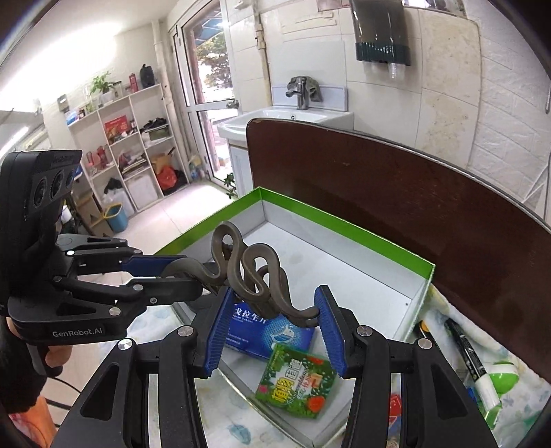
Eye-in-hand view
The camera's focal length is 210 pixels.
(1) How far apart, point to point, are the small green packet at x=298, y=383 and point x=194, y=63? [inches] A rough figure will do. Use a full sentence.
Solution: The 3D distance between the small green packet at x=298, y=383 and point x=194, y=63 comes to 89 in.
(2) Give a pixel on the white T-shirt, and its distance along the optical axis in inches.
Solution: I can't answer that: there isn't a white T-shirt in the photo.
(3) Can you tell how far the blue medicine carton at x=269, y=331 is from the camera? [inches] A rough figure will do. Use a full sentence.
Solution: The camera depth at the blue medicine carton at x=269, y=331 is 8 in.
